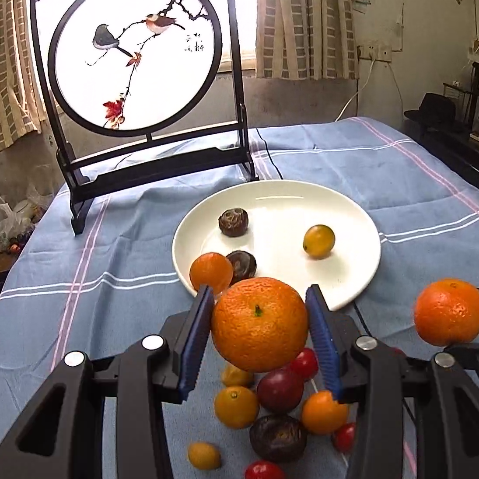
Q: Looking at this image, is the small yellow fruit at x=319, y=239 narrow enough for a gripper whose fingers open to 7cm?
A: yes
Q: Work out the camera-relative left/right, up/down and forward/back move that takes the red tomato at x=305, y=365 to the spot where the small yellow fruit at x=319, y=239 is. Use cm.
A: 3.2cm to the right / 10.4cm up / 10.4cm forward
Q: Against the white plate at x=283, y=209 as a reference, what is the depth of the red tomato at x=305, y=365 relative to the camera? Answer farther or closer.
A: closer
